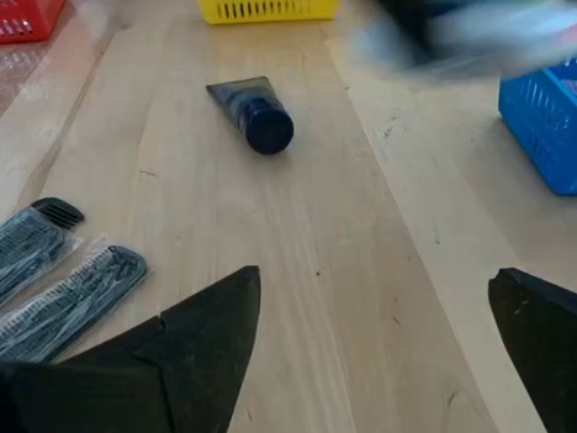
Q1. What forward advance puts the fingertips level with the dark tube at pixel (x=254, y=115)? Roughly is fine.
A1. 14 centimetres

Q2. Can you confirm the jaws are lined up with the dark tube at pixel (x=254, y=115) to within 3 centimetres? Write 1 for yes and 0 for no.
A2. 0

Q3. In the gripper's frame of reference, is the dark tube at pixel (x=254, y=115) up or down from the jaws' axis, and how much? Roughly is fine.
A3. up: 3 centimetres

